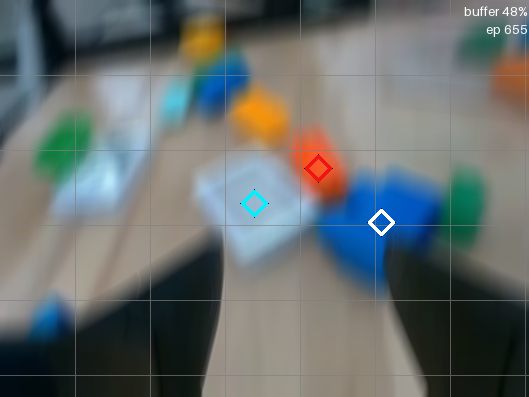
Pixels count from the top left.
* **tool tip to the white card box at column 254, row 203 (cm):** 17
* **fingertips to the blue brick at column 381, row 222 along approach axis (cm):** 11
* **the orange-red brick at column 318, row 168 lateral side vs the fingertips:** right
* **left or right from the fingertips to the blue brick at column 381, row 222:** right
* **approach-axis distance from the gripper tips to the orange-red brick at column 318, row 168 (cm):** 18
